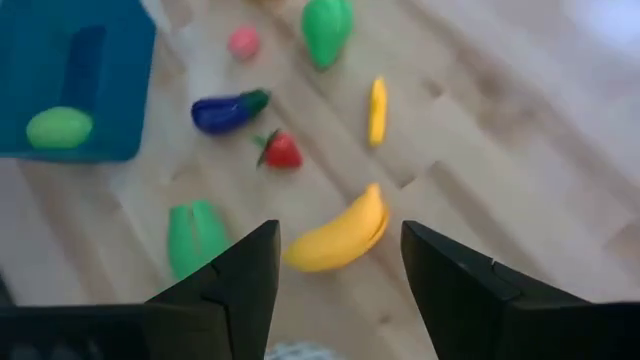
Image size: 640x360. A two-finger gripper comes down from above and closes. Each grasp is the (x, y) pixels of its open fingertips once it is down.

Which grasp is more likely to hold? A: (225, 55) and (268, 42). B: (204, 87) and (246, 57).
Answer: A

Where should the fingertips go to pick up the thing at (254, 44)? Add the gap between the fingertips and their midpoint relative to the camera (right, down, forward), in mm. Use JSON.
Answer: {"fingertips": [[224, 61], [268, 33]], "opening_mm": 53, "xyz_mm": [-73, -133, 329]}

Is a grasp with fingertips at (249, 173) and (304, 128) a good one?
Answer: Yes

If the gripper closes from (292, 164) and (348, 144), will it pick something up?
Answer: No

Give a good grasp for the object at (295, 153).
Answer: [[263, 178], [304, 135]]

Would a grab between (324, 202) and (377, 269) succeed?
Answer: Yes

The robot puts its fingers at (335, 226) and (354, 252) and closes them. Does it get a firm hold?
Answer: No

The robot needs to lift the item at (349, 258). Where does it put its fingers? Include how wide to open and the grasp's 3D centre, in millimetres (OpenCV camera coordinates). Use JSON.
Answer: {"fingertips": [[325, 210], [369, 266]], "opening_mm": 59, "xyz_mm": [24, 49, 274]}

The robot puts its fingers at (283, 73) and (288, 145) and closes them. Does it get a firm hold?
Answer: No

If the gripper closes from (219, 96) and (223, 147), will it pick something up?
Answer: Yes

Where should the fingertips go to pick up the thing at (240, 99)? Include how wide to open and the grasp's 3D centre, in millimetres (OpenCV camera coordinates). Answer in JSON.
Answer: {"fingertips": [[235, 93], [242, 141]], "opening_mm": 50, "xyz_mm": [-76, -59, 311]}

